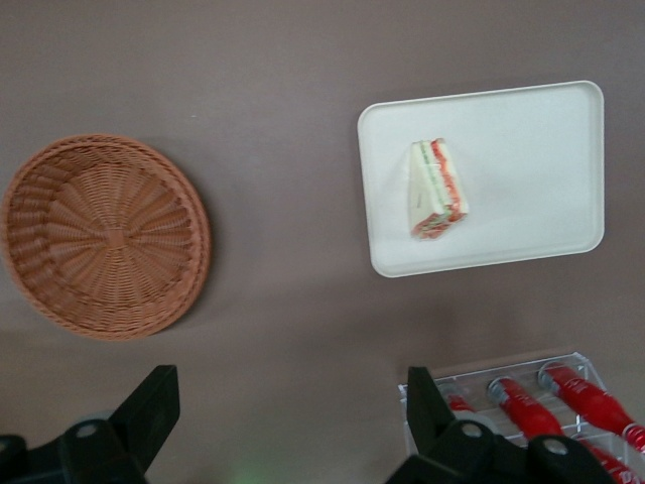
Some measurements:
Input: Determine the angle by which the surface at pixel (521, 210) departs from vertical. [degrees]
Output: 90
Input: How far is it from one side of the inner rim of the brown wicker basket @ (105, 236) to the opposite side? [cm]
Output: 27.3
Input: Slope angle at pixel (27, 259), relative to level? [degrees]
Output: 55
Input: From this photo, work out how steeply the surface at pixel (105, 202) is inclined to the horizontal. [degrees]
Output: 2
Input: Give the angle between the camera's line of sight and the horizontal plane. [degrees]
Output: 81
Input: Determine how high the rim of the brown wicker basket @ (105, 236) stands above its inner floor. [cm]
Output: 4.2
